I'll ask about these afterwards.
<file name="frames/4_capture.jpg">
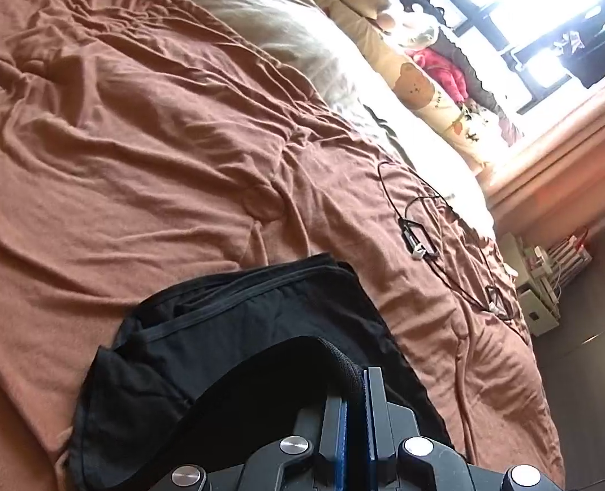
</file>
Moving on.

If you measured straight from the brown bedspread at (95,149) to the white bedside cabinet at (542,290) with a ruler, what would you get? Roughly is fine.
171 cm
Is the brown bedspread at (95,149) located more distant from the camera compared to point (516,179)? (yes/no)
No
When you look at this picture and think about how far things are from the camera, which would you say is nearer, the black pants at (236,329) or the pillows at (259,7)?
The black pants
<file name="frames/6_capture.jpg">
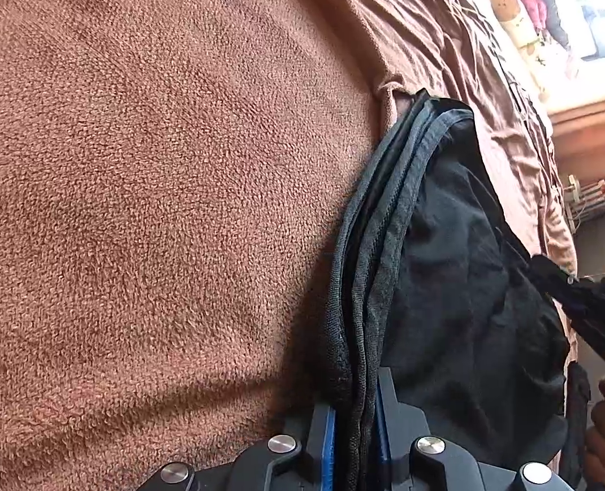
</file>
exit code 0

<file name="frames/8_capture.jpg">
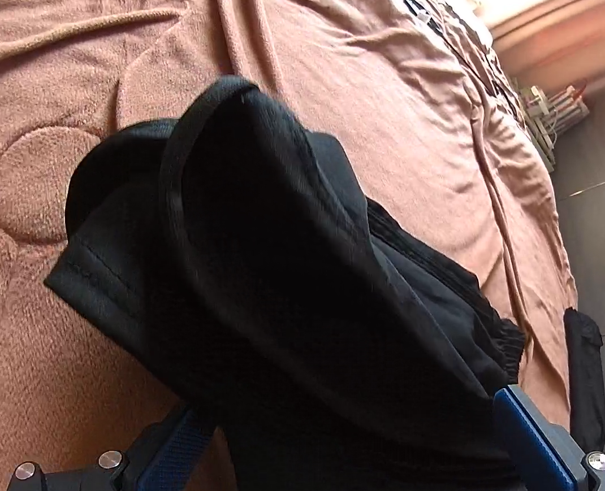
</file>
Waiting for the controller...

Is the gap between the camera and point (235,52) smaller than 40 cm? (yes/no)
Yes
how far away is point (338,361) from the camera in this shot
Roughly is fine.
10 cm
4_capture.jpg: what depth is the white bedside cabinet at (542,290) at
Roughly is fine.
134 cm
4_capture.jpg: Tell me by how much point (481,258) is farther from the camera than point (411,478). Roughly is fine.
72 cm
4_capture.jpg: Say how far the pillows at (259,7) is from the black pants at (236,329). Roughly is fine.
78 cm
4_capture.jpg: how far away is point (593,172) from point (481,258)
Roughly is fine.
114 cm
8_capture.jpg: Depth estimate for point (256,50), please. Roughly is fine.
21 cm
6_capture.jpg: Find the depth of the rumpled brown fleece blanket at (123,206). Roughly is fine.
8 cm
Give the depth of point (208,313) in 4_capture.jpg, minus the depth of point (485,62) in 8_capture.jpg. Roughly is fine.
-35 cm
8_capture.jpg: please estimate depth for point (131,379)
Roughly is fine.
10 cm
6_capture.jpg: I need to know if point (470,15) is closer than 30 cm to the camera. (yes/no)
No
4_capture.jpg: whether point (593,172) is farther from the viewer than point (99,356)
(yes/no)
Yes
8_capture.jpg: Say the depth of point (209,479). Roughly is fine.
10 cm
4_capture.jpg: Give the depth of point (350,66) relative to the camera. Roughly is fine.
90 cm
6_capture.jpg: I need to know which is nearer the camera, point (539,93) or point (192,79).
Point (192,79)
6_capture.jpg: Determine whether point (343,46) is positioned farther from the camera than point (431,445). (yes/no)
Yes
